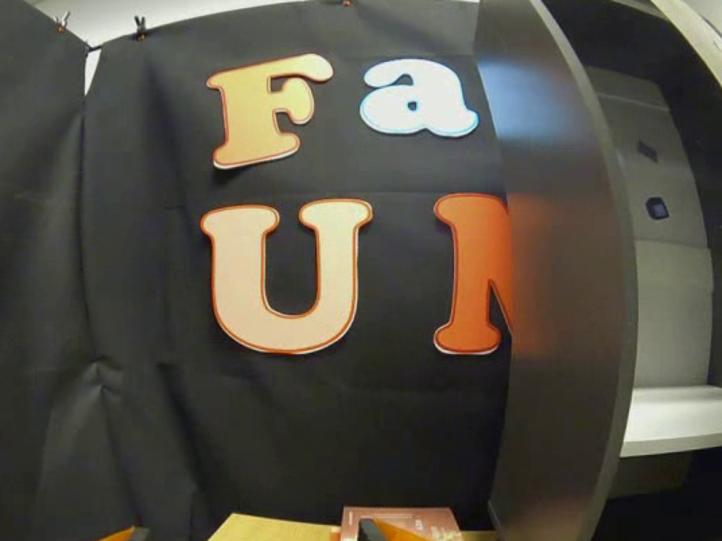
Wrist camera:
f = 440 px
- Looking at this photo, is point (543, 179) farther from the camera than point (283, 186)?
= No.
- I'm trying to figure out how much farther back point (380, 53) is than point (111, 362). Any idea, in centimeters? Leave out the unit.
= 14.7
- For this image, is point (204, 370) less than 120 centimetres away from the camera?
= Yes.
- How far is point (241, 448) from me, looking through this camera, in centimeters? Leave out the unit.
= 73.4
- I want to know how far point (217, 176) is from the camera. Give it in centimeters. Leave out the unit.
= 78.3
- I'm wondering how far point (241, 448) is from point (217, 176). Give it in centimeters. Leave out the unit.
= 60.4
